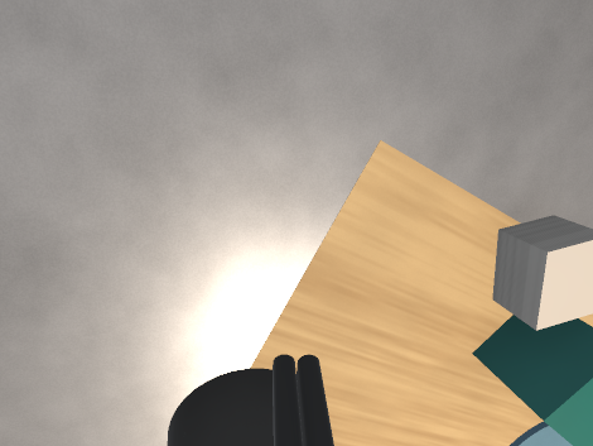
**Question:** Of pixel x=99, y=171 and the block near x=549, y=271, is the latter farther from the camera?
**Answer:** Yep.

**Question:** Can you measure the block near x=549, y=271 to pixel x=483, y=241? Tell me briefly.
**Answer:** Measured point to point, the block near x=549, y=271 and pixel x=483, y=241 are 32 mm apart.

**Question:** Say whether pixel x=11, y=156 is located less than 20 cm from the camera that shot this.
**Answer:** Yep.

